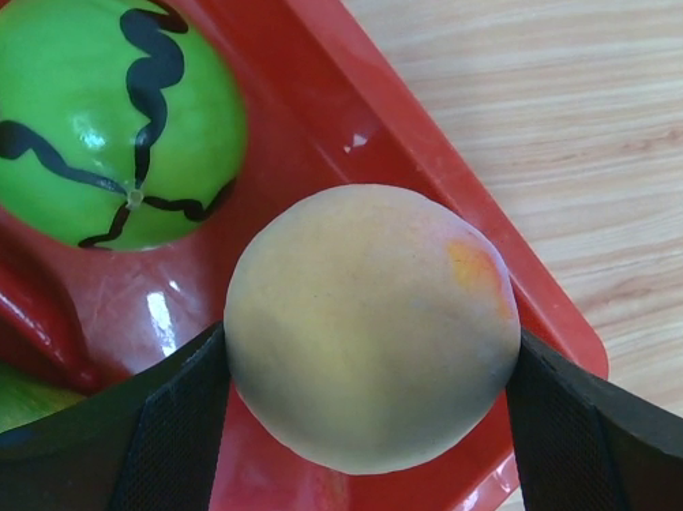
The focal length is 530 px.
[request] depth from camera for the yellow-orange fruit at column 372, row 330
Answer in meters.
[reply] 0.113 m
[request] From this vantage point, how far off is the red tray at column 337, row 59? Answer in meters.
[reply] 0.160 m
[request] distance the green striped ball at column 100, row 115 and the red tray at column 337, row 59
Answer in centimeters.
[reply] 6.8 cm
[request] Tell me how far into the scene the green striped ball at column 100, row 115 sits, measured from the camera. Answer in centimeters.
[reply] 14.1 cm
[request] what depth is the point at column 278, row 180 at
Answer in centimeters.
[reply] 22.9 cm
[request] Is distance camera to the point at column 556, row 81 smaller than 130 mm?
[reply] No
